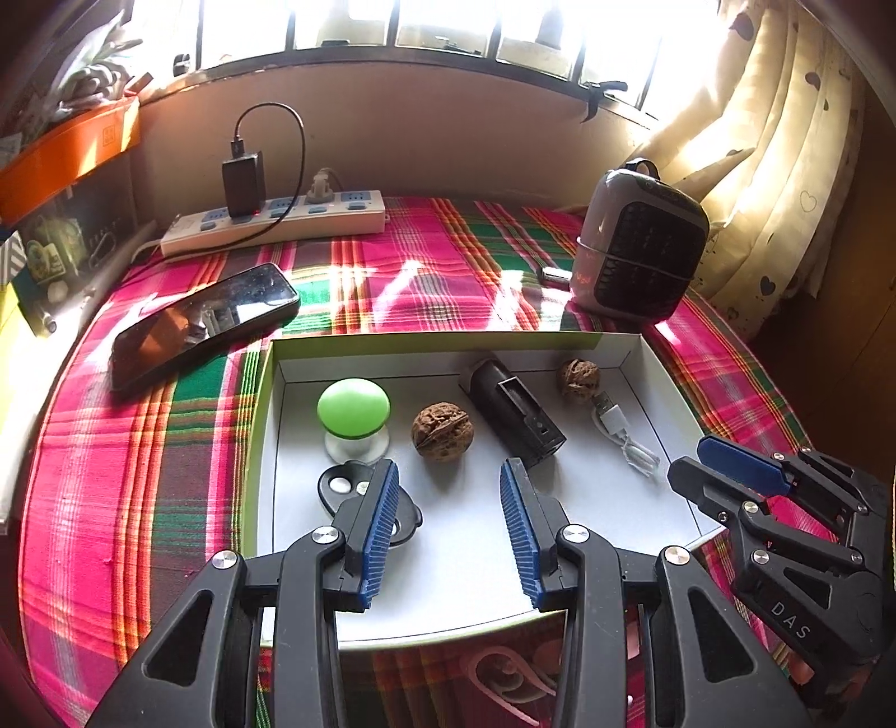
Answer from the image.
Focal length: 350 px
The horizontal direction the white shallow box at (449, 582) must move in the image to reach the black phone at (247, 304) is left.
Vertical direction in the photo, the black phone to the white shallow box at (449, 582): down.
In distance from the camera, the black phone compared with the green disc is farther.
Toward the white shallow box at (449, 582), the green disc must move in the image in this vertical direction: down.
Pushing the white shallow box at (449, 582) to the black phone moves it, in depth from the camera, farther
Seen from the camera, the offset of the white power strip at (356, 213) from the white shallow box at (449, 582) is 9.3 centimeters to the left, 25.8 centimeters up and 17.6 centimeters forward.
